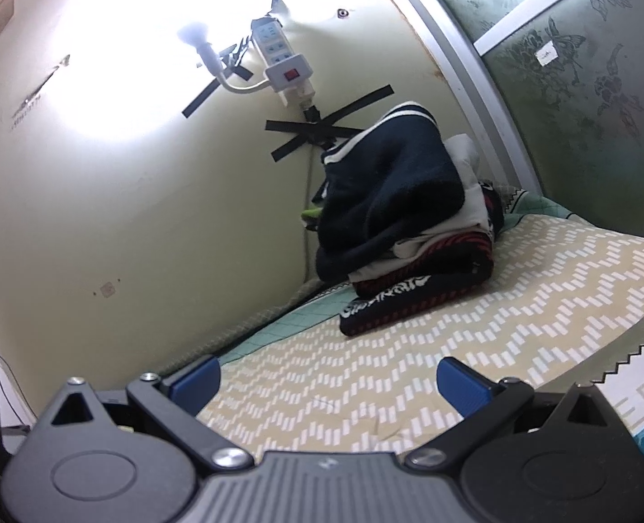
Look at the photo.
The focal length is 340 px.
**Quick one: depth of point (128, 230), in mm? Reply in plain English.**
Around 469 mm.

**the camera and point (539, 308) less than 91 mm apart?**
no

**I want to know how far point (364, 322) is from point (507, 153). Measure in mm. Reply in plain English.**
Straight line: 297 mm.

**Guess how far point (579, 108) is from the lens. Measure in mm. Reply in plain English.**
Roughly 196 mm.

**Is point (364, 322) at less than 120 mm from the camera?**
no

